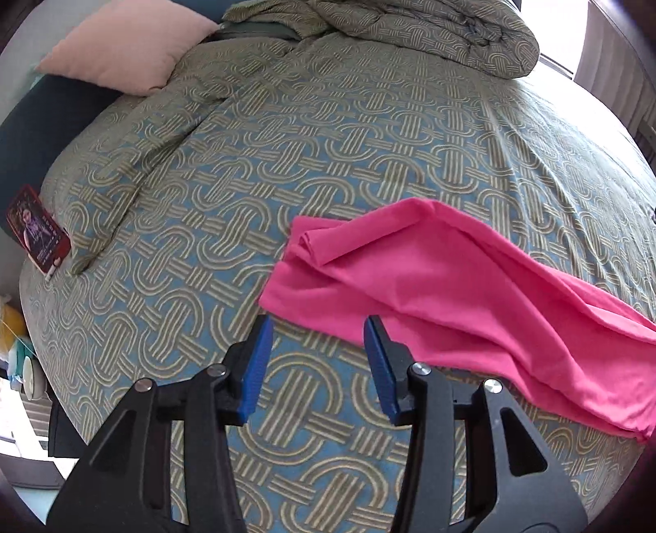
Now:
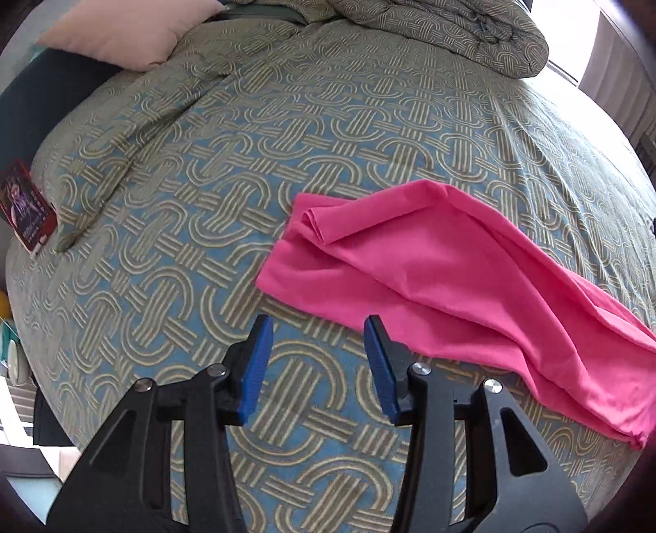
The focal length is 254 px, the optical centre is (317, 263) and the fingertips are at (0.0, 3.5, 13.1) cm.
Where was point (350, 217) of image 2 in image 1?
[344, 238]
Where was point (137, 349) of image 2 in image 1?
[154, 364]
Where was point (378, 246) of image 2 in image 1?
[371, 263]
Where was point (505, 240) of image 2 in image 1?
[492, 250]
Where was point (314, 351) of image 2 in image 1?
[313, 362]
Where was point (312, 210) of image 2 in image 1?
[308, 233]
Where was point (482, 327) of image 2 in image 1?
[471, 335]
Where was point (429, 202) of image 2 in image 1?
[417, 219]
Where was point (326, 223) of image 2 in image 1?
[321, 245]
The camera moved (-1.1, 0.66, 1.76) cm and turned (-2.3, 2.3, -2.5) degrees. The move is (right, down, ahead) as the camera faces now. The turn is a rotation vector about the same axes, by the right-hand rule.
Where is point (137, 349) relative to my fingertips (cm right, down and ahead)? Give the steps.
Match in image 1: (154, 364)
Lens distortion: too large to triangulate
Depth ≈ 16.0 cm
Right of the camera ≈ -14.7 cm
Down from the camera ≈ 7.1 cm
From the fingertips = (right, down, depth) − fingertips = (-14.7, 7.1, 16.0) − (0.0, 3.5, 13.1) = (-14.7, 3.6, 2.9) cm
Would the fingertips close on that exact spot? no
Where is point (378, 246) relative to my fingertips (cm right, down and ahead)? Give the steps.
Match in image 1: (371, 263)
Lens distortion: too large to triangulate
Depth ≈ 18.2 cm
Right of the camera = (x − centre x) × depth ÷ focal length = (378 − 317) × 18.2 ÷ 254 = 4.4 cm
Down from the camera = (y − centre y) × depth ÷ focal length = (246 − 263) × 18.2 ÷ 254 = -1.2 cm
From the fingertips = (right, down, depth) − fingertips = (4.4, -1.2, 18.2) − (0.0, 3.5, 13.1) = (4.4, -4.7, 5.1) cm
Would the fingertips close on that exact spot? no
